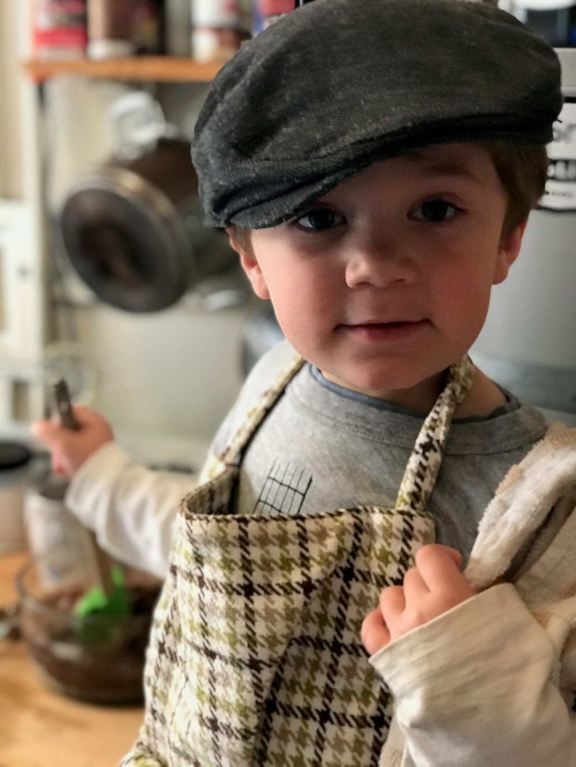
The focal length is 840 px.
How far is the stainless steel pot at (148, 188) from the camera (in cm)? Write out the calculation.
Edges: (112, 105), (188, 291)
Real size ≈ 26.7 cm
Size in pixels = sqrt((188 - 112)^2 + (291 - 105)^2) = 201 px
Distance = focal length * real size / size in pixels = 840 * 26.7 / 201 = 111.6 cm
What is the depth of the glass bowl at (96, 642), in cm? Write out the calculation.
Edges: (126, 570), (126, 705)
Real size ≈ 14.7 cm
Size in pixels = 705 - 570 = 135 px
Distance = focal length * real size / size in pixels = 840 * 14.7 / 135 = 91.5 cm
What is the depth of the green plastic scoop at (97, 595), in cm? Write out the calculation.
Edges: (74, 606), (130, 606)
Real size ≈ 6.1 cm
Size in pixels = 130 - 74 = 56 px
Distance = focal length * real size / size in pixels = 840 * 6.1 / 56 = 91.5 cm
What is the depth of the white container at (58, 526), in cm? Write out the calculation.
Edges: (49, 474), (86, 587)
Real size ≈ 14.6 cm
Size in pixels = sqrt((86 - 49)^2 + (587 - 474)^2) = 119 px
Distance = focal length * real size / size in pixels = 840 * 14.6 / 119 = 103.1 cm
